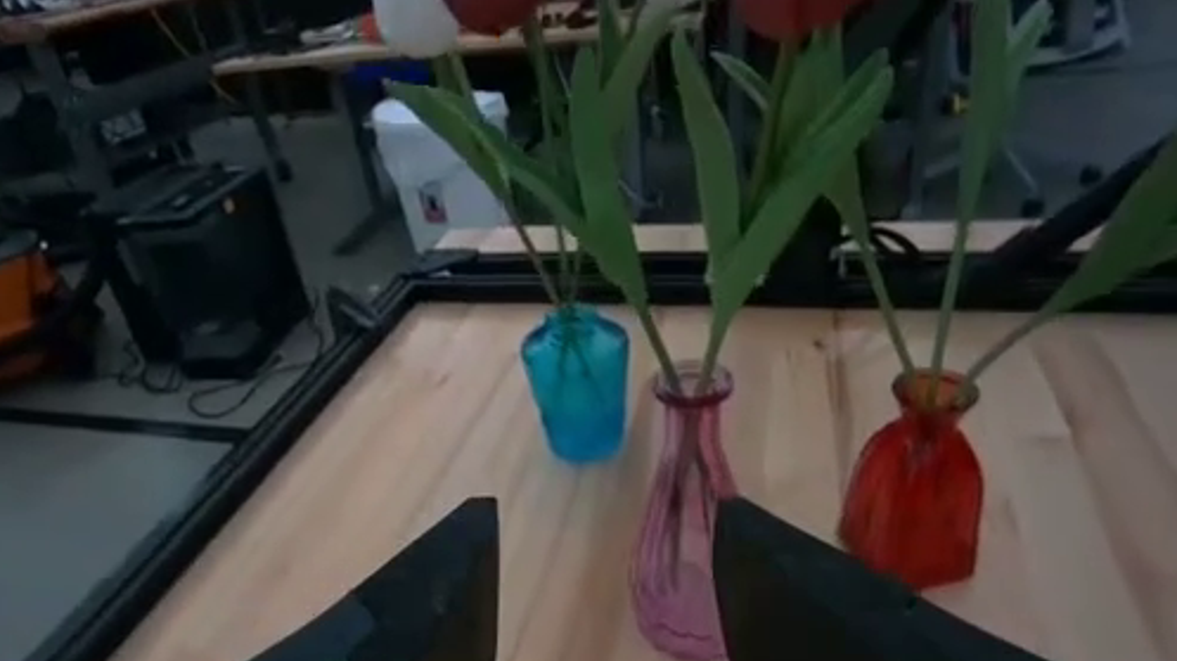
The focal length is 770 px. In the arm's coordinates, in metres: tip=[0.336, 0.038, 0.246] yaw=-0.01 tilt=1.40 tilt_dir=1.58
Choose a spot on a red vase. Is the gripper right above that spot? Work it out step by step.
Red vase: pixel (908, 529)
Where the gripper would land: below the picture
Gap right in the picture: about 0.147 m
Gap up in the picture: about 0.206 m
Picture right, in the arm's axes = (cos(yaw), sin(yaw)) = (cos(-0.01), sin(-0.01)) = (1.000, -0.010)
Picture up, in the arm's axes = (-sin(yaw), cos(yaw)) = (0.010, 1.000)
Move = gap right * picture right + gap up * picture up = 0.147 * (1.000, -0.010) + 0.206 * (0.010, 1.000) = (0.149, 0.205) m
New position = tip + move = (0.336, 0.038) + (0.149, 0.205) = (0.485, 0.243) m
Length of the move = sqrt(0.149^2 + 0.205^2) = 0.253 m
Lined up (within 0.02 m)? 0.253 >= 0.02, so no
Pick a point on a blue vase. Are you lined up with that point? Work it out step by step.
Blue vase: pixel (576, 347)
Where the gripper would land: below the picture
Gap right in the picture: about -0.007 m
Gap up in the picture: about 0.352 m
Picture right, in the arm's axes = (cos(yaw), sin(yaw)) = (cos(-0.01), sin(-0.01)) = (1.000, -0.010)
Picture up, in the arm's axes = (-sin(yaw), cos(yaw)) = (0.010, 1.000)
Move = gap right * picture right + gap up * picture up = -0.007 * (1.000, -0.010) + 0.352 * (0.010, 1.000) = (-0.003, 0.352) m
New position = tip + move = (0.336, 0.038) + (-0.003, 0.352) = (0.333, 0.390) m
Length of the move = sqrt((-0.003)^2 + 0.352^2) = 0.352 m
Lined up (within 0.02 m)? 0.352 >= 0.02, so no
